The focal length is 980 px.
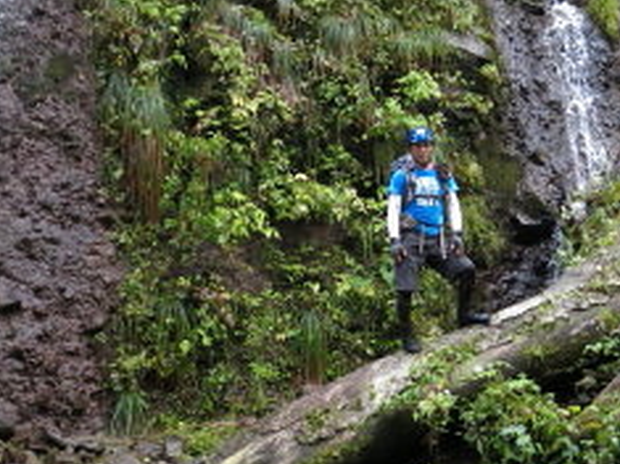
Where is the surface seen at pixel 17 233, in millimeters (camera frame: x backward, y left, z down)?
(-10148, 2802, -8)

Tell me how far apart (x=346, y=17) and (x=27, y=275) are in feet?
14.1

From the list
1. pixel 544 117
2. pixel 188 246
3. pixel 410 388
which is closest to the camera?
pixel 410 388

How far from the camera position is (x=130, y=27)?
35.6ft

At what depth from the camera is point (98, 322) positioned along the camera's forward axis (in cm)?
969

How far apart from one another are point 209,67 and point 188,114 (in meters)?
0.57

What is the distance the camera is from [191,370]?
9385mm

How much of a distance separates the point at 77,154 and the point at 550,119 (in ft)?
18.2

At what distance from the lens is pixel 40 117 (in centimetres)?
1096

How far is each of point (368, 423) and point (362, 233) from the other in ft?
11.1

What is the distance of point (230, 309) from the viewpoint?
376 inches

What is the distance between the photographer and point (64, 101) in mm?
11102

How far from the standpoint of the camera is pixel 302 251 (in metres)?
9.96

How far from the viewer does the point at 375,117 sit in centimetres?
1042

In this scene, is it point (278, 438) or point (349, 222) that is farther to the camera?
point (349, 222)

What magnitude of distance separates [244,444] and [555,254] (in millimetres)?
4555

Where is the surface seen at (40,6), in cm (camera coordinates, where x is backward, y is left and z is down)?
(-1194, 309, -265)

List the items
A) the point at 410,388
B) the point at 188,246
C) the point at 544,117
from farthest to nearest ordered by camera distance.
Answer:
the point at 544,117
the point at 188,246
the point at 410,388

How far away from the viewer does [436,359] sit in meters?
7.08

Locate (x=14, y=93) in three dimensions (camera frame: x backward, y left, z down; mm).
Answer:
(-11111, 3126, -1511)

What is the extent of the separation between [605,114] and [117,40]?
603 centimetres

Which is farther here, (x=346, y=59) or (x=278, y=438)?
(x=346, y=59)
